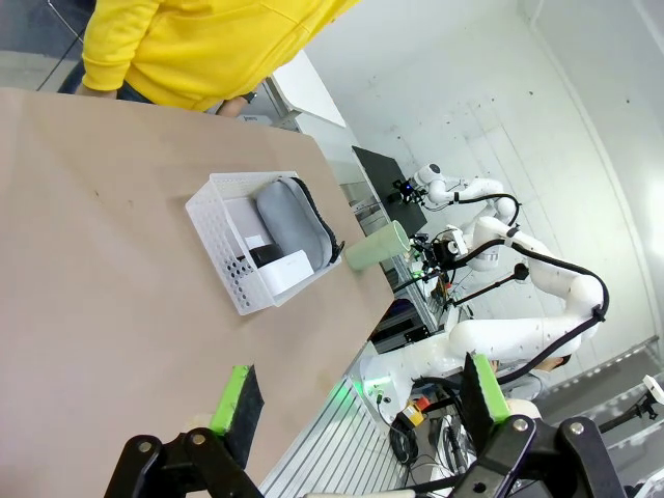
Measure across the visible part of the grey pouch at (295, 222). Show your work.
True size ≈ 18.4 cm
Edges: (271, 184), (324, 267)
Apparent size = sqrt((324 - 271)^2 + (267 - 184)^2) = 98 px
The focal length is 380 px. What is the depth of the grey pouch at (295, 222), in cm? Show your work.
Depth = focal length * true size / apparent size = 380 * 18.4 / 98 = 71.3 cm
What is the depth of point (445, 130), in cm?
274.7
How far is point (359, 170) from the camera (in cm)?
215.2
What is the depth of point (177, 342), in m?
0.433
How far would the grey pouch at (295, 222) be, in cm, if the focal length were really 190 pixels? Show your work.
Depth = focal length * true size / apparent size = 190 * 18.4 / 98 = 35.7 cm
